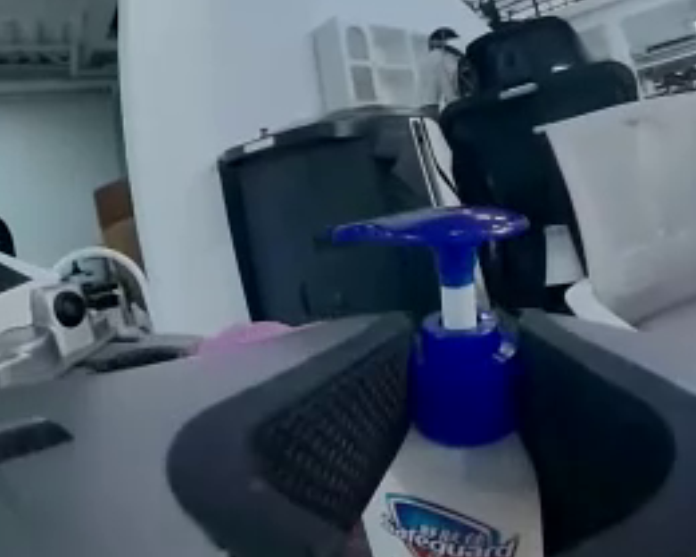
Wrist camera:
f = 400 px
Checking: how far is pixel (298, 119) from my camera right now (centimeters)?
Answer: Roughly 239.5 cm.
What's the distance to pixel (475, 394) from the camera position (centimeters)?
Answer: That's 9.9 cm.
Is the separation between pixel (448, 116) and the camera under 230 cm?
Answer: yes
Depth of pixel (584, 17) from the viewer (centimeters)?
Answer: Roughly 390.7 cm.
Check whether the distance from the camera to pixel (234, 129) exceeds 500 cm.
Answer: no
